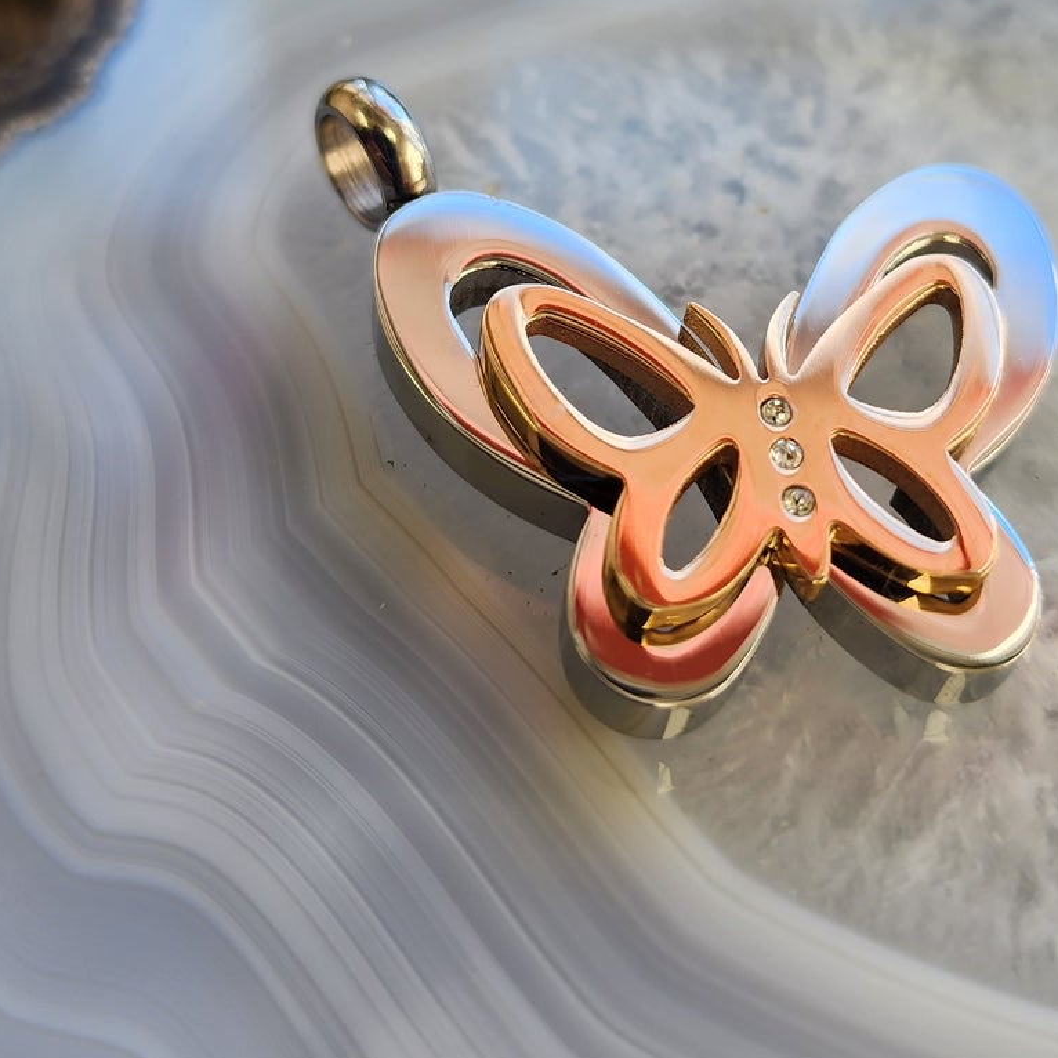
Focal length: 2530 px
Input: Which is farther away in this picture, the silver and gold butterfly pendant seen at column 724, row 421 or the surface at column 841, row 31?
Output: the surface at column 841, row 31
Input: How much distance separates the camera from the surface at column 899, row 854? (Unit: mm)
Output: approx. 85 mm
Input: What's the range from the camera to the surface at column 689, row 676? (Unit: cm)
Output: approx. 8.7 cm
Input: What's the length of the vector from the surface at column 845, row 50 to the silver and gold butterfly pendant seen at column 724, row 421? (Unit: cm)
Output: approx. 2.6 cm
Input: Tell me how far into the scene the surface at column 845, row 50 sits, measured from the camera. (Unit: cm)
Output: approx. 11.4 cm
